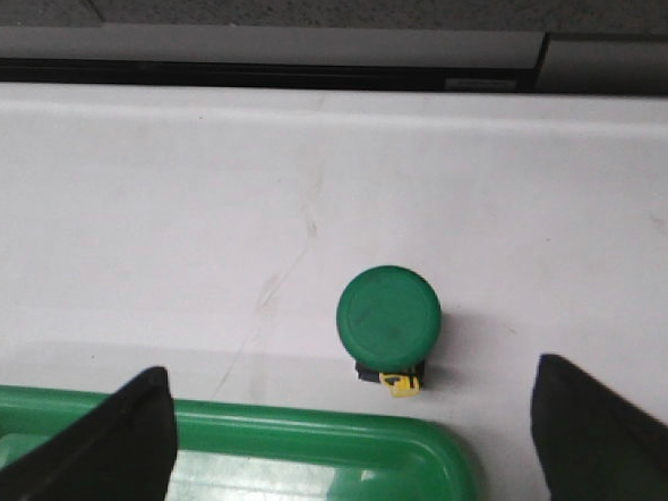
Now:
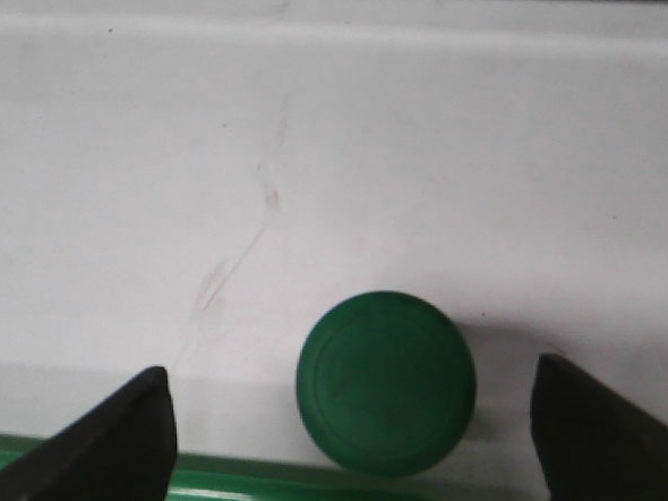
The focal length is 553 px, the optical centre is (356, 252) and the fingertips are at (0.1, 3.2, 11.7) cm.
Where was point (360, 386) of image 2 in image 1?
[373, 317]
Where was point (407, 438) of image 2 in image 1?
[401, 344]
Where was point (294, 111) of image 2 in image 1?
[327, 171]
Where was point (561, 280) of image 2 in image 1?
[511, 283]
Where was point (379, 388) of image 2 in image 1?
[385, 317]
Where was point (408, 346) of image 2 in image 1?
[401, 294]
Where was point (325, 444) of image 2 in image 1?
[353, 352]
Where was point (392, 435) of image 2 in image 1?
[393, 344]
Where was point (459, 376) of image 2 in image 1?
[431, 311]
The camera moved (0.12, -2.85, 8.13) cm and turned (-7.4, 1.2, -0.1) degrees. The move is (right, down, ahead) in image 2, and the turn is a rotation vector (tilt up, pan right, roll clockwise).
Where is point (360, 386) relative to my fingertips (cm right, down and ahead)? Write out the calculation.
Match in image 1: (373, 317)
Lens distortion: small
Without the rotation = (373, 317) rotated by (7.4, -1.2, 0.1) degrees = (361, 245)
Parallax in y = 245 - 386 = -141 px
Pixels from centre = 245 - 252 = -7 px
Depth = (focal length * move down - pixels from centre * move ahead) / parallax = (553 * (-2.85) - (-7) * 8.13) / (-141) = (-1576.05 - (-56.91)) / (-141) = -1519.14 / (-141) = 10.8 cm
Right of the camera = (x - centre x) * depth / focal length = (360 - 356) * 10.8 / 553 = 0.1 cm
Down from the camera = (y - centre y) * depth / focal length = (386 - 252) * 10.8 / 553 = 2.6 cm
From the fingertips = (right, down, depth) - fingertips = (0.1, 2.6, 10.8) - (0.1, 3.2, 11.7) = (0.0, -0.6, -0.9) cm
Is that point where the fingertips would close? yes
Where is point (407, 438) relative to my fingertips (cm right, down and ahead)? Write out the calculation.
Match in image 1: (401, 344)
Lens distortion: small
Without the rotation = (401, 344) rotated by (7.4, -1.2, 0.1) degrees = (389, 272)
Parallax in y = 272 - 438 = -166 px
Pixels from centre = 272 - 252 = 20 px
Depth = (focal length * move down - pixels from centre * move ahead) / parallax = (553 * (-2.85) - 20 * 8.13) / (-166) = (-1576.05 - 162.6) / (-166) = -1738.65 / (-166) = 10.5 cm
Right of the camera = (x - centre x) * depth / focal length = (407 - 356) * 10.5 / 553 = 1.0 cm
Down from the camera = (y - centre y) * depth / focal length = (438 - 252) * 10.5 / 553 = 3.5 cm
From the fingertips = (right, down, depth) - fingertips = (1.0, 3.5, 10.5) - (0.1, 3.2, 11.7) = (0.9, 0.3, -1.2) cm
Is that point where the fingertips would close? yes
